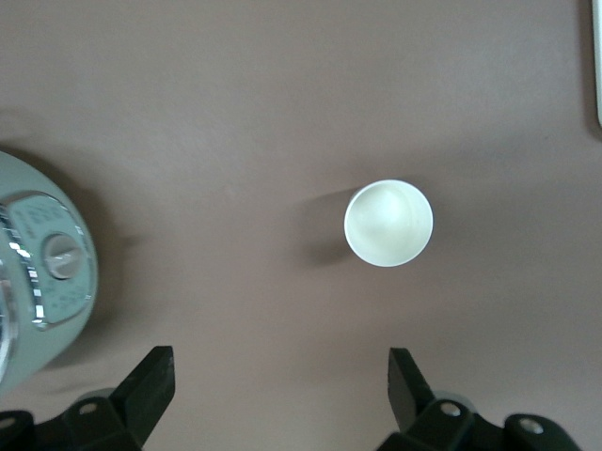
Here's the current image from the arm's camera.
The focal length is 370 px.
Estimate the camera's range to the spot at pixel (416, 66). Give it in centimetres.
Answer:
37.1 cm
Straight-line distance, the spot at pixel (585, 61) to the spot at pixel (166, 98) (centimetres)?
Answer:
43.2 cm
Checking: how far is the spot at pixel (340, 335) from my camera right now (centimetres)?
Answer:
42.8 cm
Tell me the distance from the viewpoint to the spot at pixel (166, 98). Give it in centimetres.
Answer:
37.4 cm
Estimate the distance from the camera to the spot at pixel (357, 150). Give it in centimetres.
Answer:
38.7 cm
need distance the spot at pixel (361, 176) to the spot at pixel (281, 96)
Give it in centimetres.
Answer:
11.8 cm
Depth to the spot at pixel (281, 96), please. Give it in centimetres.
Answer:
37.5 cm
